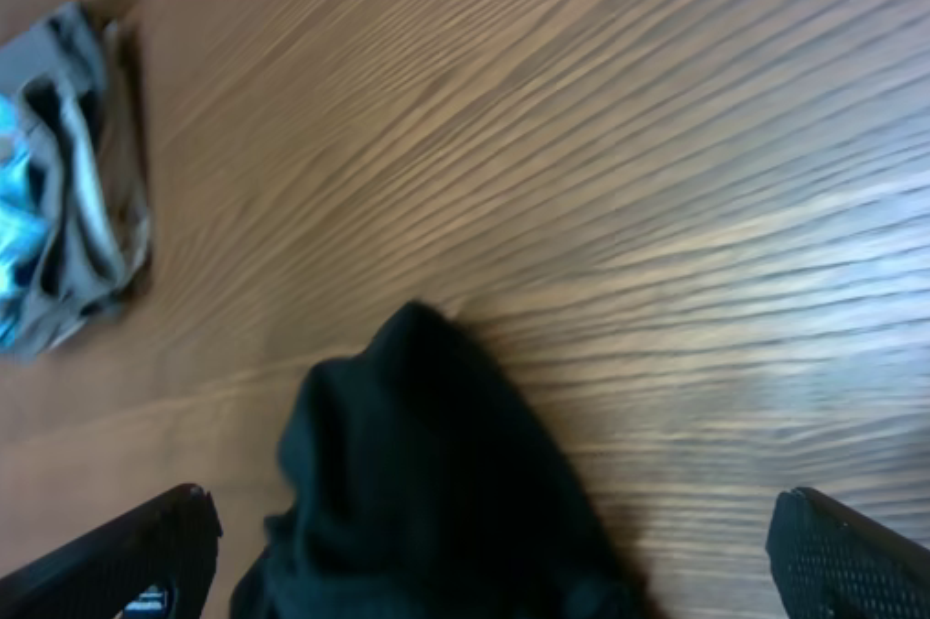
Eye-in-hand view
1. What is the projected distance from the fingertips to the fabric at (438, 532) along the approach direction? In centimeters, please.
10.1 cm
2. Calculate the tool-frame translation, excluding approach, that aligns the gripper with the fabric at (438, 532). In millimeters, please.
left 22 mm and down 107 mm
